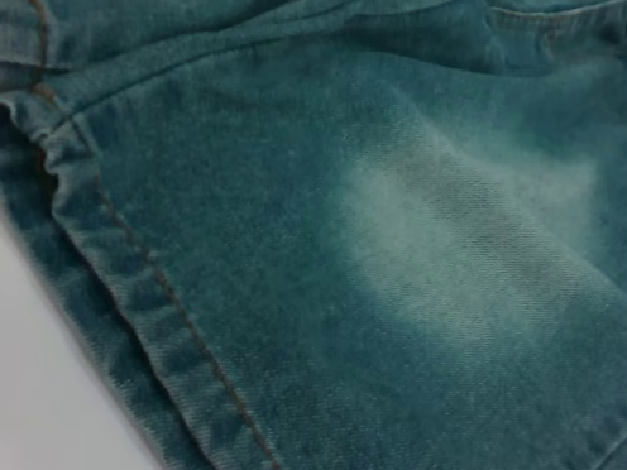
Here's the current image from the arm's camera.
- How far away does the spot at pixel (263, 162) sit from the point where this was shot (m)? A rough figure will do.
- 0.23 meters.
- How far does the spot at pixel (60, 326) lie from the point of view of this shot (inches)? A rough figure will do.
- 7 inches.
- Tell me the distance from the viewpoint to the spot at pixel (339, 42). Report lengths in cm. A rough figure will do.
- 27 centimeters.
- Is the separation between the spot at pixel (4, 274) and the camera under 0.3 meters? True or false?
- True.
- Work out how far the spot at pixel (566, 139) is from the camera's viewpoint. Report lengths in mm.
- 347 millimeters.
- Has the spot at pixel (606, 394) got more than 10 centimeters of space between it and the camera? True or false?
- True.
